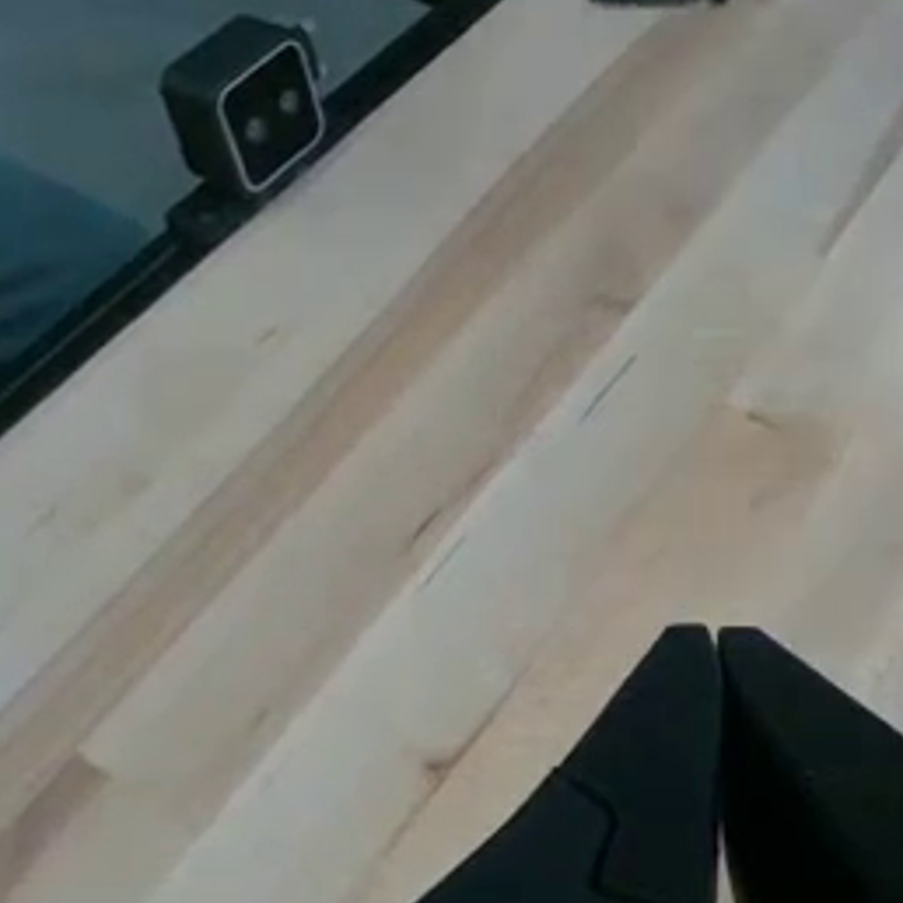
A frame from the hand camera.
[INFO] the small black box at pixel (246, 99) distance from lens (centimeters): 39
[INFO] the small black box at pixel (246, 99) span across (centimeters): 5
